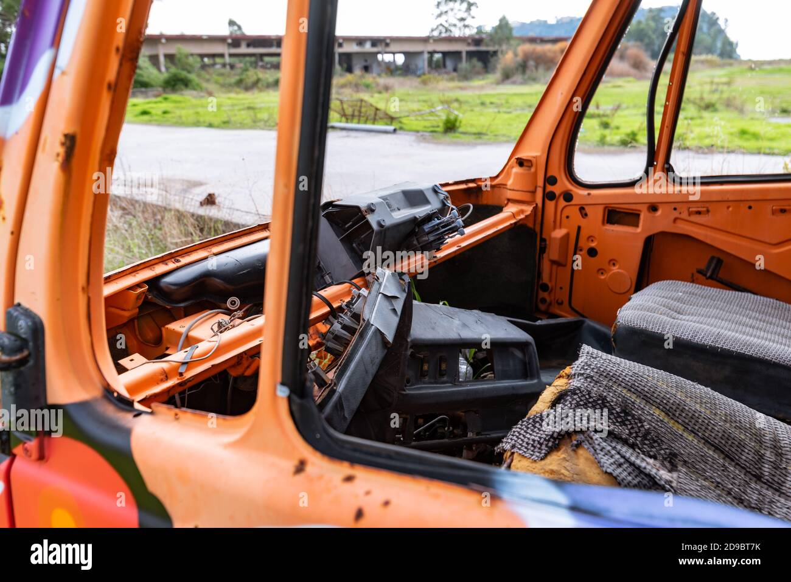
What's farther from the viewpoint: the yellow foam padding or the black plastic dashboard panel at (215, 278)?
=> the black plastic dashboard panel
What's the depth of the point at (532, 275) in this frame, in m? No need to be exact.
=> 3.3 m
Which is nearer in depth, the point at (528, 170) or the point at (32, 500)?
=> the point at (32, 500)
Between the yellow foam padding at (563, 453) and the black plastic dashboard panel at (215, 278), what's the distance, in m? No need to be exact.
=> 1.1 m
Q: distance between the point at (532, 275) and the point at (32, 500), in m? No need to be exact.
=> 2.0 m
